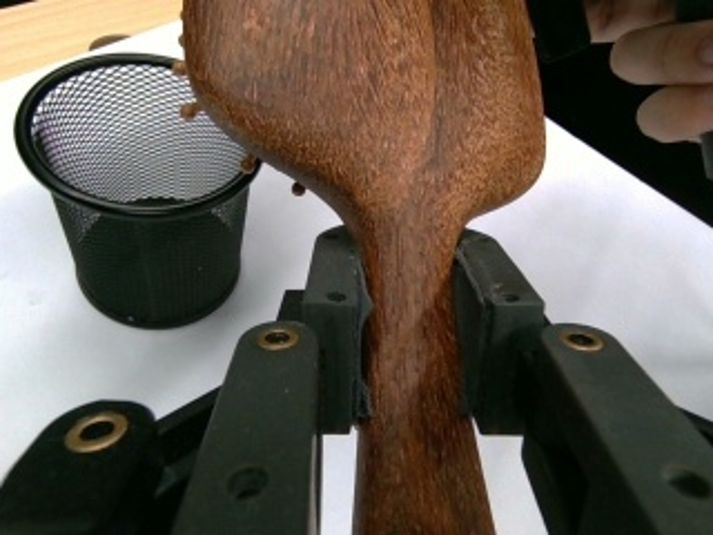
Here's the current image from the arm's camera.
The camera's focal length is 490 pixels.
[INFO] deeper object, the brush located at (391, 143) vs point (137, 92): point (137, 92)
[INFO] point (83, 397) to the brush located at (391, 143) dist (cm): 21.1
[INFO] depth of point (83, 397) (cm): 22.3
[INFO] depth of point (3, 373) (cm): 22.1
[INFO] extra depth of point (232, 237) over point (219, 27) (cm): 15.1
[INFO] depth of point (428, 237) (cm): 7.7
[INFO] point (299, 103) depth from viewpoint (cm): 7.7
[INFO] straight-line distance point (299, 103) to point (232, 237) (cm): 15.9
